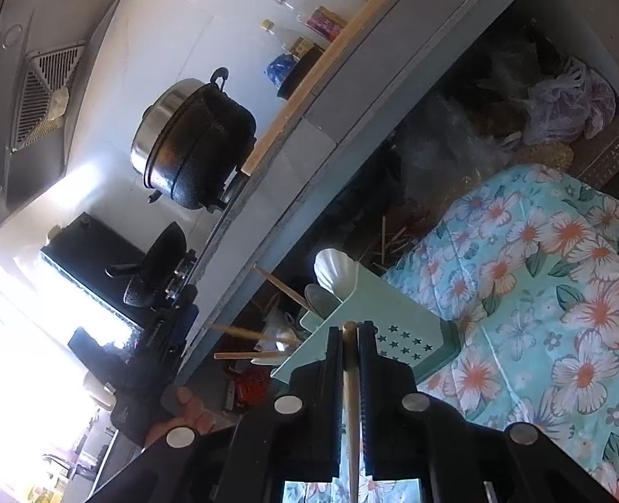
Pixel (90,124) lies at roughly 1086 mm from the camera.
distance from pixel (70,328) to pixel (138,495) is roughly 1853 mm
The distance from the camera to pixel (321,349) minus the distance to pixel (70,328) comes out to -1061 mm.
